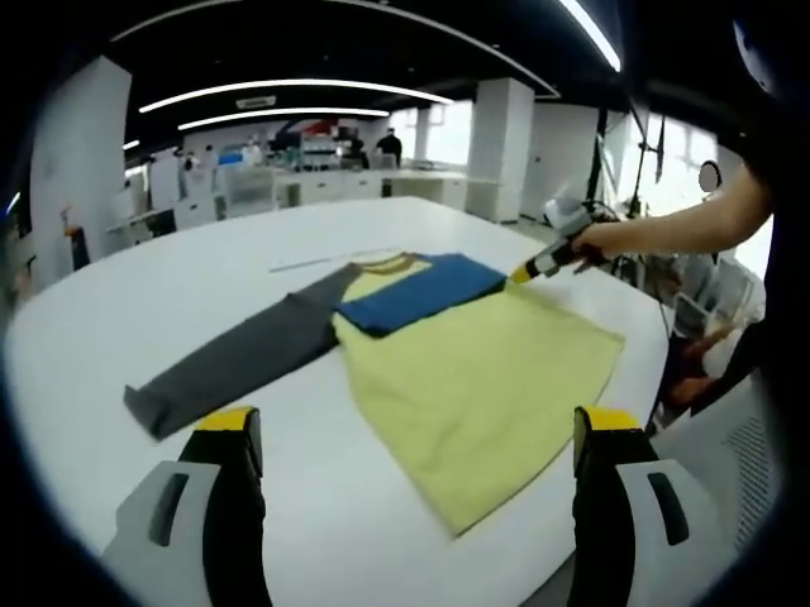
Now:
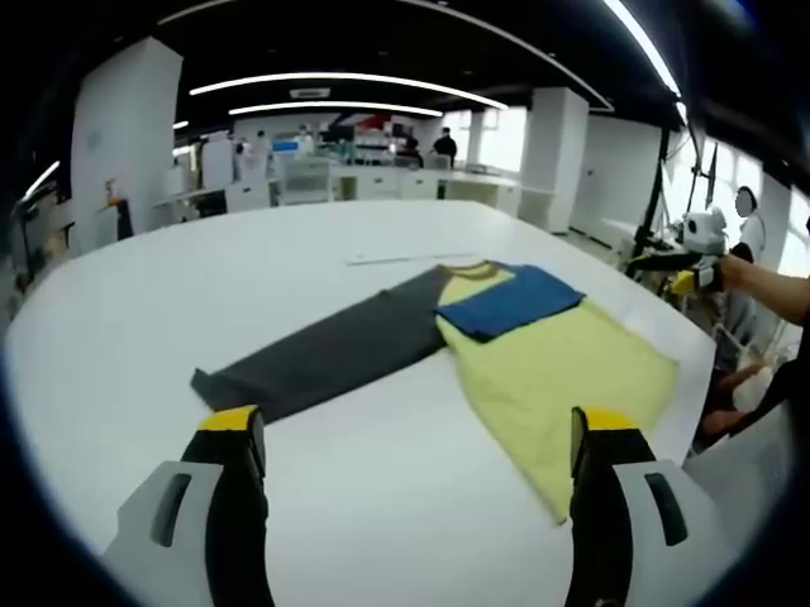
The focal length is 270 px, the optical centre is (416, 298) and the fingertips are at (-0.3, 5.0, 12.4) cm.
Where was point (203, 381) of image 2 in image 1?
[132, 396]
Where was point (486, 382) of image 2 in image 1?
[376, 380]
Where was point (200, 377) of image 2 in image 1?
[130, 393]
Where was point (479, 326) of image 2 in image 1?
[377, 321]
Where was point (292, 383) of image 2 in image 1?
[198, 392]
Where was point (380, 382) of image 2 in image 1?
[272, 385]
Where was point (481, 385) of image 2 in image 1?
[370, 383]
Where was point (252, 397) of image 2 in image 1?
[167, 406]
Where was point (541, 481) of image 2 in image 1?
[429, 487]
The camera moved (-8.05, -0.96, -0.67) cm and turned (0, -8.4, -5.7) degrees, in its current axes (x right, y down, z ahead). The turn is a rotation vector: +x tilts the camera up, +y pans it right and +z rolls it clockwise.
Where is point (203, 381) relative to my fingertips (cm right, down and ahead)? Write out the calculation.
In image 1: (132, 396)
Lens distortion: too large to triangulate
Depth ≈ 20.5 cm
Right of the camera ≈ -22.3 cm
Down from the camera ≈ 8.7 cm
From the fingertips = (right, down, depth) - fingertips = (-22.3, 8.7, 20.5) - (-0.3, 5.0, 12.4) = (-22.0, 3.7, 8.1) cm
Would closing now pinch that exact spot? no
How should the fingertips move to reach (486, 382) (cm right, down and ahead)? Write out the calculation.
In image 1: (376, 380)
Lens distortion: too large to triangulate
Depth ≈ 25.6 cm
Right of the camera ≈ 7.1 cm
Down from the camera ≈ 8.5 cm
From the fingertips = (right, down, depth) - fingertips = (7.1, 8.5, 25.6) - (-0.3, 5.0, 12.4) = (7.4, 3.5, 13.2) cm
Would closing now pinch that exact spot? no
